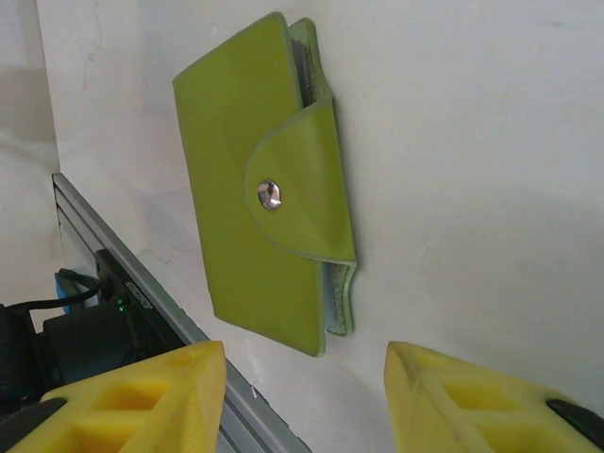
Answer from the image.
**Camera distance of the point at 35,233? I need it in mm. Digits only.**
512

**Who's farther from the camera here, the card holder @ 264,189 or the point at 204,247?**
point at 204,247

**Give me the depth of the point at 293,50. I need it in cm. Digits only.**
11.8

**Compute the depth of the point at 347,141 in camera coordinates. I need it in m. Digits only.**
0.115

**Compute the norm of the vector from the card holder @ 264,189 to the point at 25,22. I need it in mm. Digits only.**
489

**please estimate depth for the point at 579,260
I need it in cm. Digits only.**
7.5

